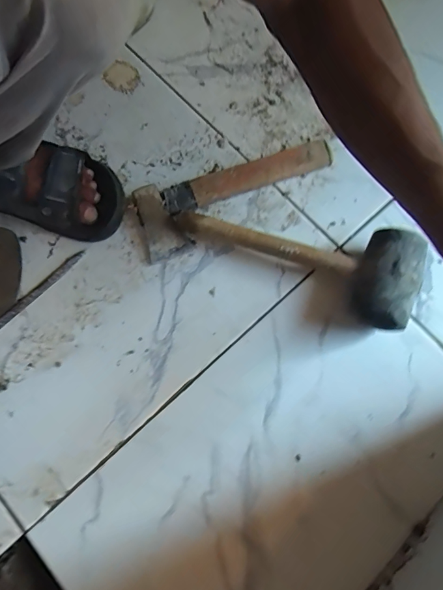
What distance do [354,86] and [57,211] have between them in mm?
363

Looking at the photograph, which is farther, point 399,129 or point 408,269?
point 408,269

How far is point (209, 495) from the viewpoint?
45.6 cm

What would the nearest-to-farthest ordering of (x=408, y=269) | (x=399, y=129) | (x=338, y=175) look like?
1. (x=399, y=129)
2. (x=408, y=269)
3. (x=338, y=175)

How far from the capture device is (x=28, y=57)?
240mm

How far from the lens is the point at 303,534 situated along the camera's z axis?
0.45m

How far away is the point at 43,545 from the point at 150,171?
470 millimetres

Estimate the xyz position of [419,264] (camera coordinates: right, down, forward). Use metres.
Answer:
(0.216, -0.033, 0.444)

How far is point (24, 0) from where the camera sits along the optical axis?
0.21m

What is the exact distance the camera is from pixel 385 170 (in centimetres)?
31.1

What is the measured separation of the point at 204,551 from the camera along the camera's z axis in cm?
44.1

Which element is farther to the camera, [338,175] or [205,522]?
[338,175]

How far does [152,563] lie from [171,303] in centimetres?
28.9

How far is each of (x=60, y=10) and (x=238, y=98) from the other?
1.356ft

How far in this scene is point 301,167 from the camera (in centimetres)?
54.2

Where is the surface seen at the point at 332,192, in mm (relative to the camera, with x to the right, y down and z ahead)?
(149, -137, 544)

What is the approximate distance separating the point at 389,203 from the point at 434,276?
0.12 m

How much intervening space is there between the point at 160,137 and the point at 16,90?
32.4 centimetres

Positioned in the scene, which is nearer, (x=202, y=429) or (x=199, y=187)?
(x=202, y=429)

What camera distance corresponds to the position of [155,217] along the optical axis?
0.52 meters

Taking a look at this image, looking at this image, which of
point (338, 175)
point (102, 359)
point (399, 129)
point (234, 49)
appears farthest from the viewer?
point (234, 49)

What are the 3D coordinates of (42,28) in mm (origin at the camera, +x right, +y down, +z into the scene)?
(-97, -145, 221)

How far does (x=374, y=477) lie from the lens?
458 millimetres
